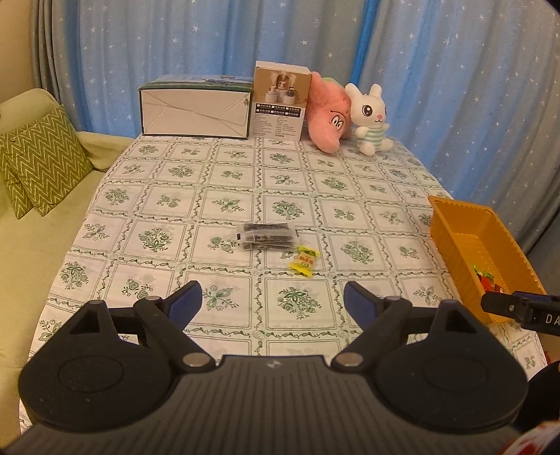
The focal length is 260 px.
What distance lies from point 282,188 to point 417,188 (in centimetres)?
34.2

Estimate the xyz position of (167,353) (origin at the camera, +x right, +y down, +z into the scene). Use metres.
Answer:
(-0.029, 0.037, 0.062)

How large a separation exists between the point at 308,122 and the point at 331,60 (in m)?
0.26

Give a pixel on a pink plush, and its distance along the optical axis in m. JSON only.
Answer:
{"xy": [329, 119], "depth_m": 0.614}

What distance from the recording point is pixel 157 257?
32.8 centimetres

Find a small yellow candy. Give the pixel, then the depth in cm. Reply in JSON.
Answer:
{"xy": [303, 260], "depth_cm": 34.6}

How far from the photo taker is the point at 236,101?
55.5 cm

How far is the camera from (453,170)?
0.86 metres

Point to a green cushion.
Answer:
[39,161]

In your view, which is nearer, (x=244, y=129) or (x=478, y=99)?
(x=244, y=129)

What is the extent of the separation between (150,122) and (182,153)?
0.474ft

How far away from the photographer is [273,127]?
62.6 cm

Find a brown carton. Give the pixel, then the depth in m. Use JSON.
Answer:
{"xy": [280, 100], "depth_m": 0.579}

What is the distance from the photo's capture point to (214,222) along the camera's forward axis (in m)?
0.40

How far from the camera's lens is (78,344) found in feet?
0.18

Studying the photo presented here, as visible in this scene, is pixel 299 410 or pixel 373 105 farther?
pixel 373 105

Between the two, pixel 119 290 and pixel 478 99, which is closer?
pixel 119 290

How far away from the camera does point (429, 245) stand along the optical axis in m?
0.42

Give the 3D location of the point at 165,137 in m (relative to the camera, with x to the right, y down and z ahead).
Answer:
(-0.265, -0.206, 0.582)

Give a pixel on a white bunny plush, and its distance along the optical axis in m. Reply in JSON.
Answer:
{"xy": [371, 121], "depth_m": 0.596}

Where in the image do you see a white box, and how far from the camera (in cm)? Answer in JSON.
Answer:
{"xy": [196, 110], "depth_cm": 56.0}

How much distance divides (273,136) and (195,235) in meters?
0.38

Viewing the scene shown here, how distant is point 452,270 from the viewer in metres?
0.36
